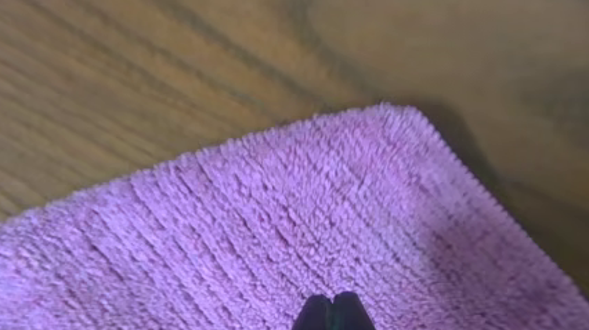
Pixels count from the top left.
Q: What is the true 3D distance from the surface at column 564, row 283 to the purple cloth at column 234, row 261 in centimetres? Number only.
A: 10.4
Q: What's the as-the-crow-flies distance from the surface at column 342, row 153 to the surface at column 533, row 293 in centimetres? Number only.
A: 7.4
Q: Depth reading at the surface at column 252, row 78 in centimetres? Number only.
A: 17.1
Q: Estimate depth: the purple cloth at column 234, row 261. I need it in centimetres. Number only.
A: 15.0
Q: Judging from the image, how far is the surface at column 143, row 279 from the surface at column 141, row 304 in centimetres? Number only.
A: 0.8
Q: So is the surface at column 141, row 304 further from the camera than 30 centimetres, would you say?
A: No
